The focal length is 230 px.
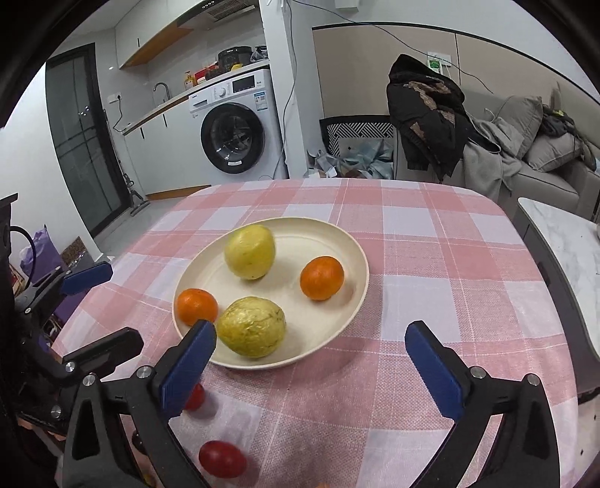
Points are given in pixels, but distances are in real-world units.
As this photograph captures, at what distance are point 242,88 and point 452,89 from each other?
1314mm

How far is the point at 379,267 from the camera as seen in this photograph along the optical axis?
0.248 m

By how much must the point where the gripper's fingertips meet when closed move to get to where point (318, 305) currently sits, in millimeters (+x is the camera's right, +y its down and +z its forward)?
(7, 7, 89)

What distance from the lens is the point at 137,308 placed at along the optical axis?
247mm

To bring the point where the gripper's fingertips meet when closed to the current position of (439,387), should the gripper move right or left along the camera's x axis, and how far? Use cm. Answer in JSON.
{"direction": "right", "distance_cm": 4.9}

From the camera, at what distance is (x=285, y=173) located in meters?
1.533

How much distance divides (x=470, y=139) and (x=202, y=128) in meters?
1.666

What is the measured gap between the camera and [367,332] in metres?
0.190

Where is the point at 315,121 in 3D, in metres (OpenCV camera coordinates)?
(0.044, -1.093, 1.585)

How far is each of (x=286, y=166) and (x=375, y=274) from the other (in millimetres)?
1446

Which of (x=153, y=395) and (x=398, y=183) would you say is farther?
(x=398, y=183)

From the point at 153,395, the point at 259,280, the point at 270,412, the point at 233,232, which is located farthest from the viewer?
the point at 233,232

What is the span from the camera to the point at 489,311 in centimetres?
17.8

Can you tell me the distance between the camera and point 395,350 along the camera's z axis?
17.3 centimetres

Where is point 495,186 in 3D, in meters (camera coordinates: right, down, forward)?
(0.885, -0.352, 0.795)

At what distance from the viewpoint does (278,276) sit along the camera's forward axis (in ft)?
0.838

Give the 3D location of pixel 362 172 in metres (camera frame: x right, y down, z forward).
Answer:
(0.380, -0.638, 1.577)

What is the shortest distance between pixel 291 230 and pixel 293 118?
4.255 ft

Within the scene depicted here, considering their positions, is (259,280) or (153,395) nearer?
(153,395)

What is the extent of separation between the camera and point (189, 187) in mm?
1902

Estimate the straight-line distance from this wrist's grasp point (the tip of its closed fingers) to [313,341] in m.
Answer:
0.067

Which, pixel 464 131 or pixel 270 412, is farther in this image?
pixel 464 131

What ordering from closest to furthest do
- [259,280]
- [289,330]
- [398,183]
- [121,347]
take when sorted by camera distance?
1. [121,347]
2. [289,330]
3. [259,280]
4. [398,183]

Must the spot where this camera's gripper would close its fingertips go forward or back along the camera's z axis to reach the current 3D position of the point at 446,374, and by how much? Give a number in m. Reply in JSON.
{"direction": "back", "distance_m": 0.063}

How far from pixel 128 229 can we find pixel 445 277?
100.44 inches

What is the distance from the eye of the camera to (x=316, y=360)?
0.176 meters

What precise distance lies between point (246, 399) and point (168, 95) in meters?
3.096
